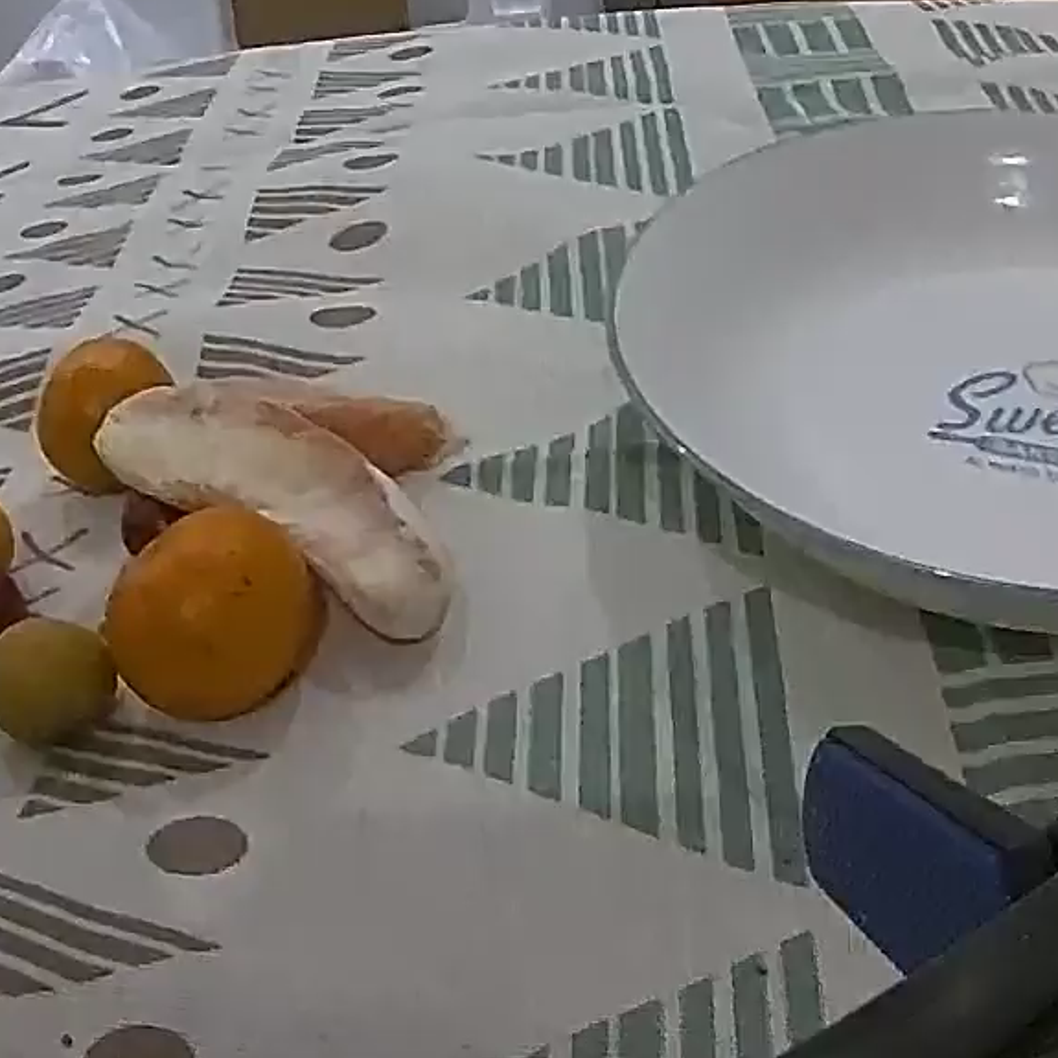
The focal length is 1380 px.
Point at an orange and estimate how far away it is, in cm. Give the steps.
Location: (210, 621)
Edges: (131, 685), (296, 550)
Size in pixels = sqrt((296 - 131)^2 + (685 - 550)^2) = 213 px
Physical size ≈ 4.3 cm
Depth = focal length * physical size / size in pixels = 1380 * 4.3 / 213 = 27.9 cm
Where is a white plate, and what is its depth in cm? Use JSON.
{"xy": [1029, 372], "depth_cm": 31.5}
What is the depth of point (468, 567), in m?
0.302
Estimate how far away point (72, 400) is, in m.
0.341
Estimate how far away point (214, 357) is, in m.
0.393
